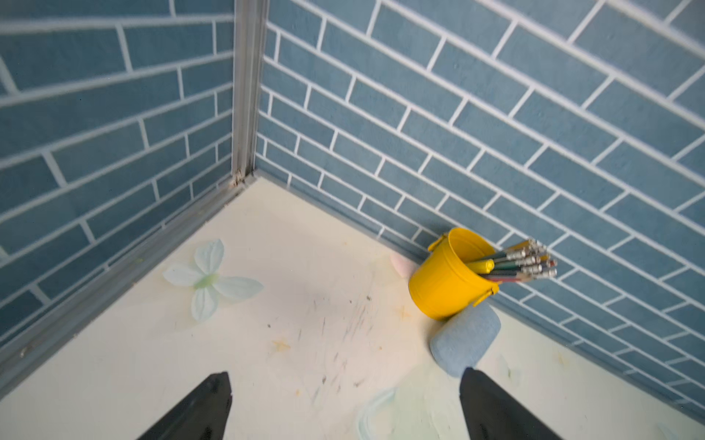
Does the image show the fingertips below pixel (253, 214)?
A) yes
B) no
A
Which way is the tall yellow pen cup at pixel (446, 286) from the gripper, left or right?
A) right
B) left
A
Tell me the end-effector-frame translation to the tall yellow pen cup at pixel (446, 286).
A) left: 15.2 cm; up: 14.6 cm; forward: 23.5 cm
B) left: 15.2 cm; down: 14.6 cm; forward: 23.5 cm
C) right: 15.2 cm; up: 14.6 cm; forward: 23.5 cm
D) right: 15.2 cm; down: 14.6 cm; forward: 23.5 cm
D
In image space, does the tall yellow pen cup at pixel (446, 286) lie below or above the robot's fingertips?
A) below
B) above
B
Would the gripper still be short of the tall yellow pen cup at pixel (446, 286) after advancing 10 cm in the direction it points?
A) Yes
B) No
A
